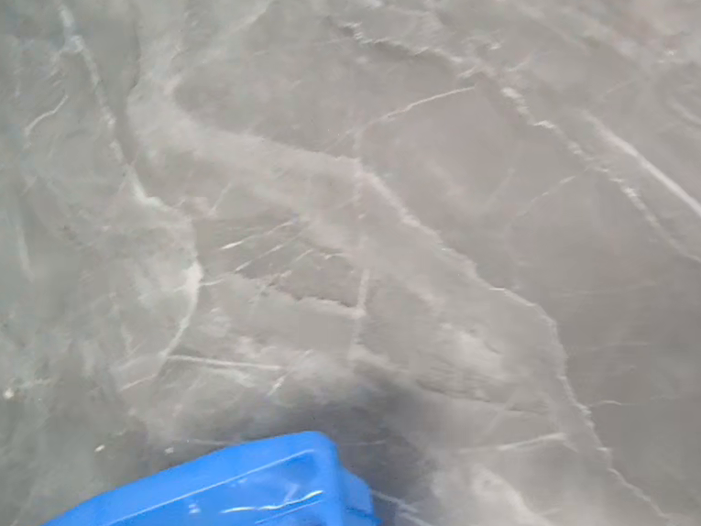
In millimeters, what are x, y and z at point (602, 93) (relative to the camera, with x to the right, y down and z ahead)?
(135, -83, 320)

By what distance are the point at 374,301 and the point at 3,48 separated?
14.19 inches

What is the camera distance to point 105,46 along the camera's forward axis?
0.48m

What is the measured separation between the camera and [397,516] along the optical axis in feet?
0.86

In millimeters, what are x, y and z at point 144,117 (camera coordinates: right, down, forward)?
(-123, -81, 434)

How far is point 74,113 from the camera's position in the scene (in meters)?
0.46

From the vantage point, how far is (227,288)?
351 millimetres

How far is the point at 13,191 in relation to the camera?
17.54 inches

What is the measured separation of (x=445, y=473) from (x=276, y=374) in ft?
0.33

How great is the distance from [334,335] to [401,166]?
97 millimetres

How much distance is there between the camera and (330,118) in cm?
38.0

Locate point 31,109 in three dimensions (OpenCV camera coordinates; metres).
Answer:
(-0.205, -0.091, 0.475)

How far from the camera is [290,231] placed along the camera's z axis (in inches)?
13.93

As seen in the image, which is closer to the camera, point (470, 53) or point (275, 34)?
point (470, 53)

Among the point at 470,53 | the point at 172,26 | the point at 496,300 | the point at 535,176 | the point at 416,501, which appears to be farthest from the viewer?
the point at 172,26

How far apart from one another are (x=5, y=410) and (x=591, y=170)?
0.34 meters

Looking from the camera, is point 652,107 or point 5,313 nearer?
point 652,107

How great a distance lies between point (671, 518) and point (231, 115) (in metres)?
0.32

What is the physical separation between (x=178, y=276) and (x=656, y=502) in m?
0.27

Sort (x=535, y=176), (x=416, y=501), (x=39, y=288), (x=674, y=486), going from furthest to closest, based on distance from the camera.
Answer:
(x=39, y=288), (x=535, y=176), (x=416, y=501), (x=674, y=486)

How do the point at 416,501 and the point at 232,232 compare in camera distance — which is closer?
the point at 416,501

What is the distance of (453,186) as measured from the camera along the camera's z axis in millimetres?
328

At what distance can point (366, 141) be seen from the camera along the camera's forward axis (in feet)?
1.19
